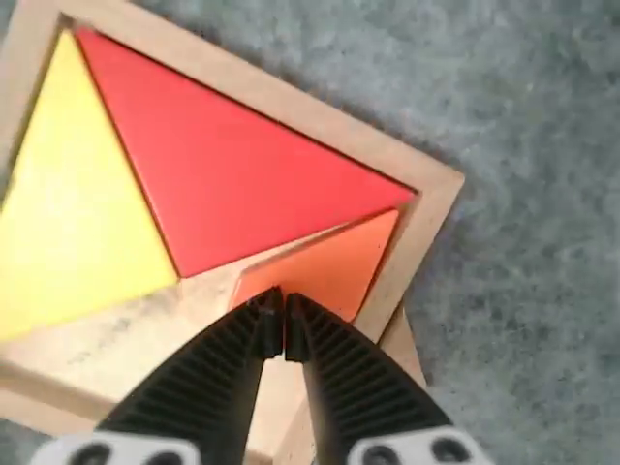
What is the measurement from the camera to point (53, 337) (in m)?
0.13

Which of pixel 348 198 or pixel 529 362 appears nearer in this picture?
pixel 348 198

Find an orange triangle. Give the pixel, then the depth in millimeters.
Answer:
[339,270], 126 millimeters

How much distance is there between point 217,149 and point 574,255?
113mm

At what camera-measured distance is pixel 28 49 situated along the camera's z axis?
0.11 meters

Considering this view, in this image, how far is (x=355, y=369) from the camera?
0.310ft

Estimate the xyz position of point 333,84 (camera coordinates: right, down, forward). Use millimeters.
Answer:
(4, -41, 122)

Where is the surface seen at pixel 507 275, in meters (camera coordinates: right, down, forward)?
(0.059, 0.013, 0.137)

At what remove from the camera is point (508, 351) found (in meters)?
0.14

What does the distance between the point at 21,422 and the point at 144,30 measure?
11.6cm

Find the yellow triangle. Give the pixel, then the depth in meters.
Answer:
(78, 214), 0.115 meters

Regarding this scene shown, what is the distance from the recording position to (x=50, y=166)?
0.11 meters

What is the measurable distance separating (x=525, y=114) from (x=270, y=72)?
2.92 inches

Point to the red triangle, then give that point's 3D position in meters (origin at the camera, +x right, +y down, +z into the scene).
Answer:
(233, 174), at (-0.023, -0.015, 0.116)

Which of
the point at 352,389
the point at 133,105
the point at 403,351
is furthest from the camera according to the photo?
the point at 403,351

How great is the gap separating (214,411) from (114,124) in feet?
0.25

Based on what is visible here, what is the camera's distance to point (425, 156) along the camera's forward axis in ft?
0.39

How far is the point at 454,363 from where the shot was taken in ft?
0.47

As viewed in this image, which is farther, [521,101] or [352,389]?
[521,101]

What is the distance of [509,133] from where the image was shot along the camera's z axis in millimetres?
128
